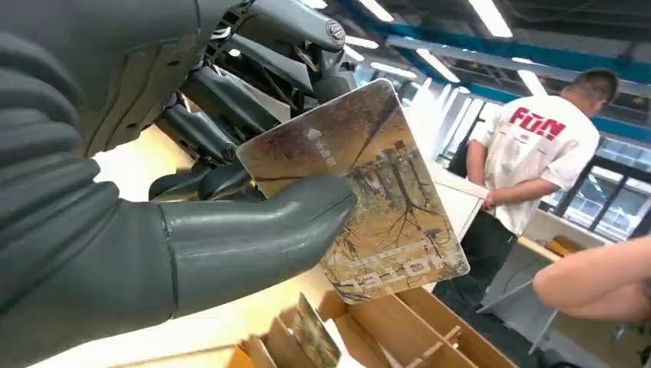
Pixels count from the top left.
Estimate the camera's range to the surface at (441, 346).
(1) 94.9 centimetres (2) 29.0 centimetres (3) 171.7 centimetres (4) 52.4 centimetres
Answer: 2
